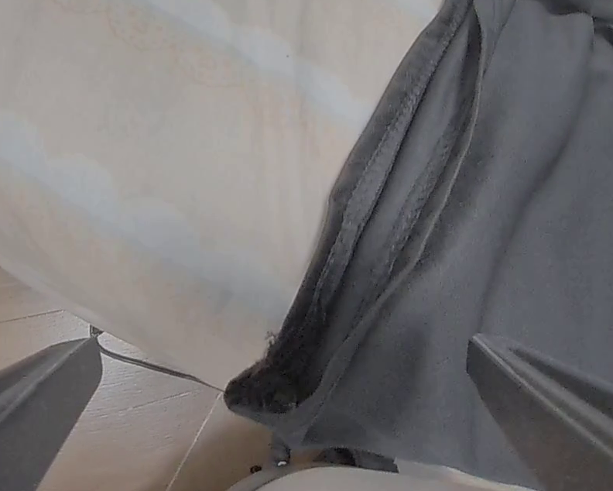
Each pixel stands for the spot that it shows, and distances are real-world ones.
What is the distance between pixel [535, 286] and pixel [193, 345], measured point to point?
around 13.7 cm
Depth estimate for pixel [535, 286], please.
around 15.7 cm
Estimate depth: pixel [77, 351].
around 8.9 cm
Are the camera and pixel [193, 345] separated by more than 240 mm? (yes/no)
no
